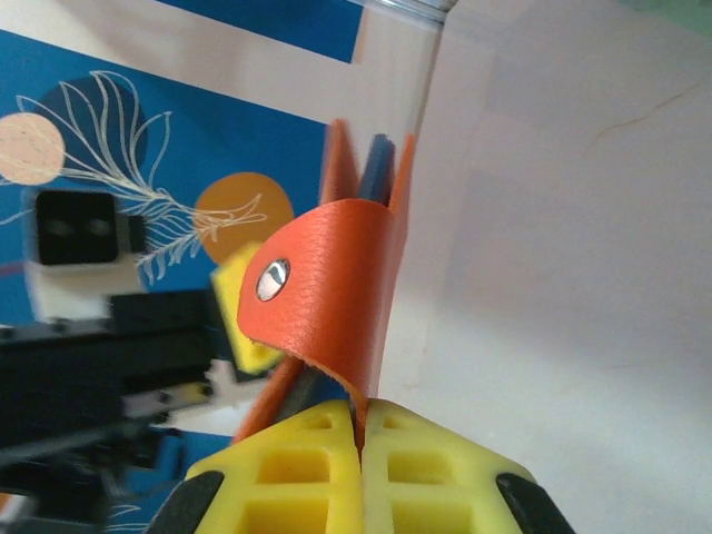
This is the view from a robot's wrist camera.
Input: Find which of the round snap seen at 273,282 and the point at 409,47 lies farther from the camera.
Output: The point at 409,47
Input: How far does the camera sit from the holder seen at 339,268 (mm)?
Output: 84 mm
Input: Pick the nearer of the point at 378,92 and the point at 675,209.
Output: The point at 675,209
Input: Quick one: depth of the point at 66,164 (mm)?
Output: 636 mm
